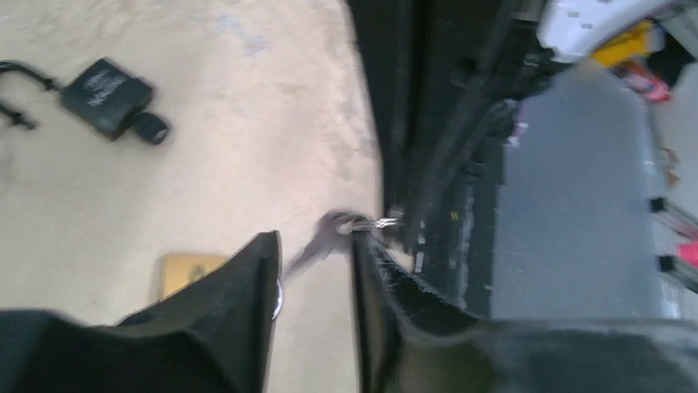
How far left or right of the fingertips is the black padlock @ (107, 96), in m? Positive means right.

-0.173

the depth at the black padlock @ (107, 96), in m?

0.316

